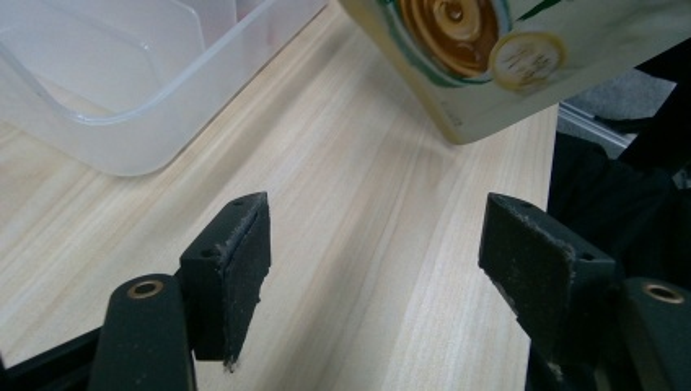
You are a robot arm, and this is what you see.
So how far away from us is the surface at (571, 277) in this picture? 0.067 meters
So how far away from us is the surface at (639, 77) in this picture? 1.625 meters
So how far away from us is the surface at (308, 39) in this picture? 0.252 meters
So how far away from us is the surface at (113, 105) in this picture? 0.189 meters
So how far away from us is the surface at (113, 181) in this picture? 0.169 meters
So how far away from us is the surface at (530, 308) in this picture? 0.080 meters
